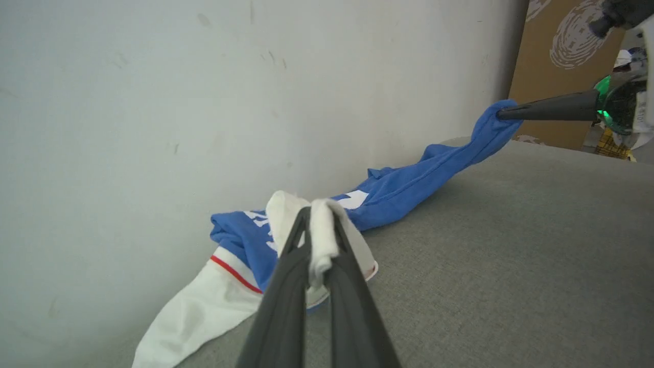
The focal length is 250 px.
Depth of the spot at (97,267) from the viewer? Give it in cm.

29.7 cm

If I'm looking through this camera, how far away is the cardboard box at (557,67)? Give it in cm.

76.8 cm

What's the spatial distance between the wall at (204,102) and the cardboard box at (557,67)? Give it in cm.

103.5 cm

What's the depth to the wall at (204,102)? Give it in cm.

31.3 cm

